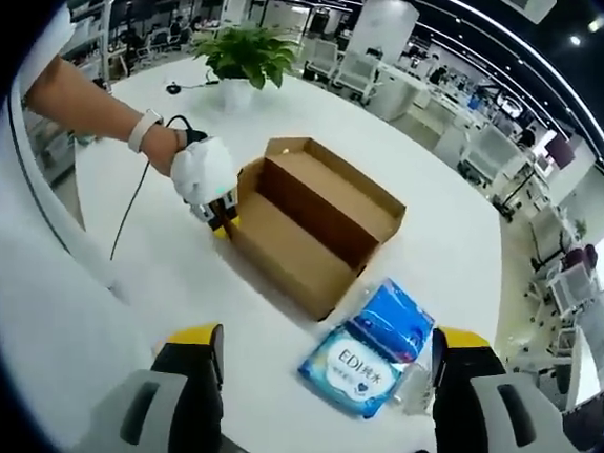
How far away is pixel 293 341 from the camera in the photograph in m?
0.327

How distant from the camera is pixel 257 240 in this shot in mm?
420

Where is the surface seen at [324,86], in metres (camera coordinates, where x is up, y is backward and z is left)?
(2.192, -2.946, -0.302)

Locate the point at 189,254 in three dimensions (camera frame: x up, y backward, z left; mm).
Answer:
(-51, -377, 213)

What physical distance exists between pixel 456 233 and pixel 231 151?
0.717 meters

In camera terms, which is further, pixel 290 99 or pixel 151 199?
pixel 290 99

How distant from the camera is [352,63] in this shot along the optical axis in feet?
7.655

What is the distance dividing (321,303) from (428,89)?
3.276 metres

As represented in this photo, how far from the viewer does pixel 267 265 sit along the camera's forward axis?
0.353 metres

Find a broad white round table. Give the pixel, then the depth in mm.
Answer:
(462, 237), 566 mm

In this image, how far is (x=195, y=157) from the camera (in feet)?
0.710

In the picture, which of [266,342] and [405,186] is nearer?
[266,342]

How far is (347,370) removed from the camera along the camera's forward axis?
25.9 centimetres

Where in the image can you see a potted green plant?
(245, 55)

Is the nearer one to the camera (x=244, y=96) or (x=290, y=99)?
(x=244, y=96)

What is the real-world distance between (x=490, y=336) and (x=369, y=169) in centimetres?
62.1

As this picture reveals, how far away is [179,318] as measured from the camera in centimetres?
30.5

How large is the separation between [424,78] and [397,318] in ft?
18.761

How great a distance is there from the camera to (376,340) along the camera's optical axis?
0.308m
